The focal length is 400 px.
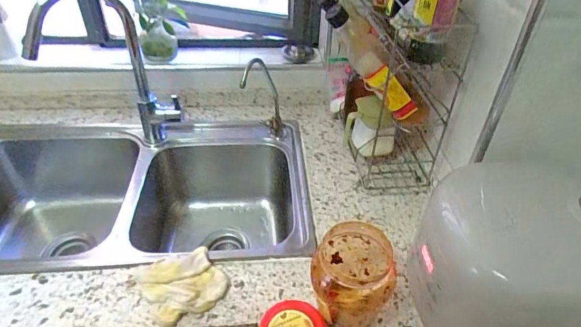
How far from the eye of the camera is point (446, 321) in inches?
21.86

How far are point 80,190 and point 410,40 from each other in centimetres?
94.9

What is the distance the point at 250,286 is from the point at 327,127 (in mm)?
462

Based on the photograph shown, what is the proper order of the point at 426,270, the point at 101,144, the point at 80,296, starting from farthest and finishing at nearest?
the point at 101,144
the point at 80,296
the point at 426,270

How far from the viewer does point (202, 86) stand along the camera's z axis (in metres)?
0.99

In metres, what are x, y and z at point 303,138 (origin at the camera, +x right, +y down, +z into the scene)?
(0.031, -0.060, 0.951)

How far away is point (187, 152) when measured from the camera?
3.095ft

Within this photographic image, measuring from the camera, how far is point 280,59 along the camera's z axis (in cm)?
102.1

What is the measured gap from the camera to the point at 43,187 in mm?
1125

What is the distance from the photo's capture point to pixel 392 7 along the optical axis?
0.70 metres

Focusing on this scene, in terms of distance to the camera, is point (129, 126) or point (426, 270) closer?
point (426, 270)

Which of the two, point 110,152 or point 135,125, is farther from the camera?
point 110,152

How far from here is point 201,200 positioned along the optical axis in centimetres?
101.3

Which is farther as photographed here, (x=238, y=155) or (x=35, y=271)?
(x=238, y=155)

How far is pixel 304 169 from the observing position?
87.4 centimetres

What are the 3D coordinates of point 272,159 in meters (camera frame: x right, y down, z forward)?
(-0.042, -0.010, 0.945)

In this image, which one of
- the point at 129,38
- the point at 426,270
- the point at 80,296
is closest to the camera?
the point at 426,270

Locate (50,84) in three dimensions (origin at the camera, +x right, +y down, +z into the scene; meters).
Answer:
(-0.565, -0.188, 0.962)

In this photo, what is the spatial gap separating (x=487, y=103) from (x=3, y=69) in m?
1.03

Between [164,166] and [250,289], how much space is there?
1.363 feet

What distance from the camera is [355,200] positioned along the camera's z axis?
2.601ft

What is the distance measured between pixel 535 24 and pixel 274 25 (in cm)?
73.3

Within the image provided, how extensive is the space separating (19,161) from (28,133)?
6.9 centimetres
